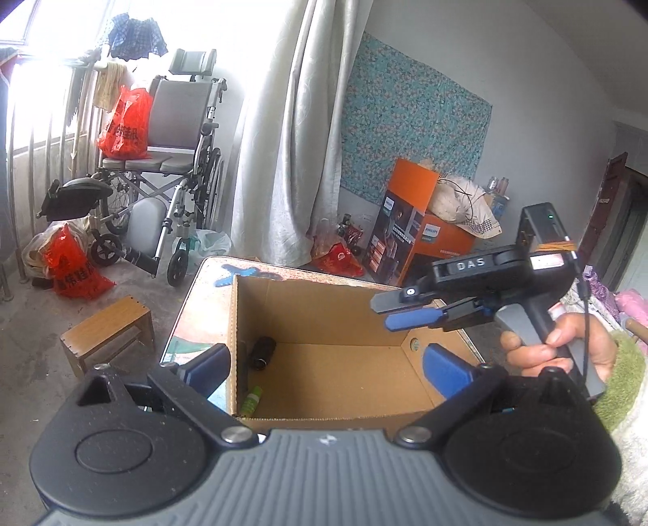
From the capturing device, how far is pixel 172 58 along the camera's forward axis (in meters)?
1.29

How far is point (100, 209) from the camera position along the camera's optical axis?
47.63 inches

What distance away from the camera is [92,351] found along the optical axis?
0.62m

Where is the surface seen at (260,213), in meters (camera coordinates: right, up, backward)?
(-0.316, 0.299, -1.407)

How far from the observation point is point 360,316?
18.87 inches

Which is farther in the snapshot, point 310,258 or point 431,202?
point 310,258

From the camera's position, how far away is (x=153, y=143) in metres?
1.40

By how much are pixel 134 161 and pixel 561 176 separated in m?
3.50

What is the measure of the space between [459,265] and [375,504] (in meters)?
0.21

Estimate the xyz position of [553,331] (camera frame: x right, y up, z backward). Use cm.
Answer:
(17.9, -4.5, -18.7)

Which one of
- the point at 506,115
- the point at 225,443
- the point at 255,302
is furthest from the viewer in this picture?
the point at 506,115

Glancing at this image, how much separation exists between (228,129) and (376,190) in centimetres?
110.5

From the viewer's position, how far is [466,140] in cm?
199.9

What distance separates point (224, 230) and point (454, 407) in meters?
1.59

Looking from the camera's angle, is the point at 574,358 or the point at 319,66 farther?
the point at 319,66

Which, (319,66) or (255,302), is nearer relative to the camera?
(255,302)

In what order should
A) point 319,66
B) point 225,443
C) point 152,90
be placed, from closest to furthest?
point 225,443, point 319,66, point 152,90

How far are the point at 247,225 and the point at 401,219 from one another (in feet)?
2.72

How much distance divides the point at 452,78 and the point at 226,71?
1.58m

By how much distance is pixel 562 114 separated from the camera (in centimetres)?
194.7

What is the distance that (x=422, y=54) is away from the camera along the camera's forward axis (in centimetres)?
164.2

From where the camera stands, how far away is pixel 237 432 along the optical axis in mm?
61

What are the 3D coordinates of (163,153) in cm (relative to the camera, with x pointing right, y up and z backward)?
(-86.2, 64.5, -133.7)
